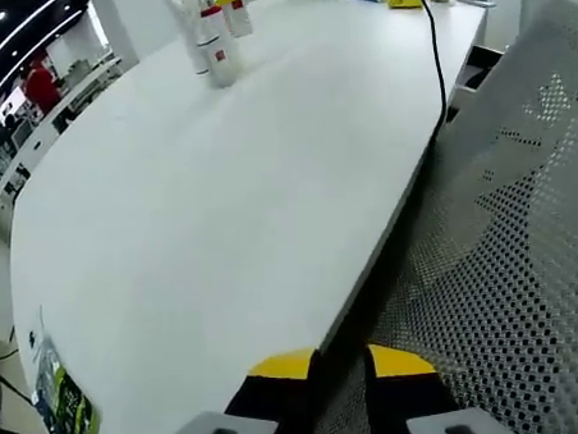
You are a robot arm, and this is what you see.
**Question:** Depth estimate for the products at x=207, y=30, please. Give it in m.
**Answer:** about 0.335m

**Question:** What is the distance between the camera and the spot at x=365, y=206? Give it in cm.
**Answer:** about 19.0cm

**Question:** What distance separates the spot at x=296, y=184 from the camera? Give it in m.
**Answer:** about 0.220m

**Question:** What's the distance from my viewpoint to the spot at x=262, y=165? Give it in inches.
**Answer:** about 9.7in

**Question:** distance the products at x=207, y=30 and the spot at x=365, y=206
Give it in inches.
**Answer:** about 14.6in

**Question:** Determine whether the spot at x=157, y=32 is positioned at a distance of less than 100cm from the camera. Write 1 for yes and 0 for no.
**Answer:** 0

